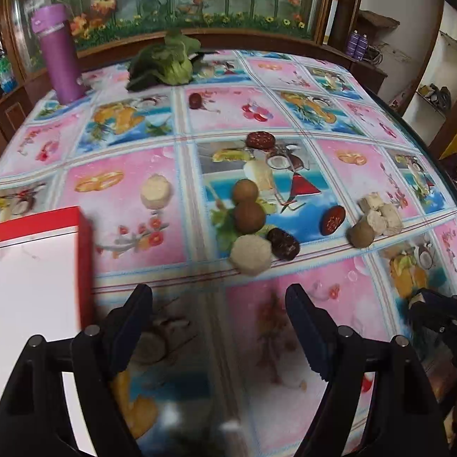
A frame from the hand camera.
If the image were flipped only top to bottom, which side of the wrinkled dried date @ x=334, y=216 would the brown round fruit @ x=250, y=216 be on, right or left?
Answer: left
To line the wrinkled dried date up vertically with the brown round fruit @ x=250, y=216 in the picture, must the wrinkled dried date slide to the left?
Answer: yes
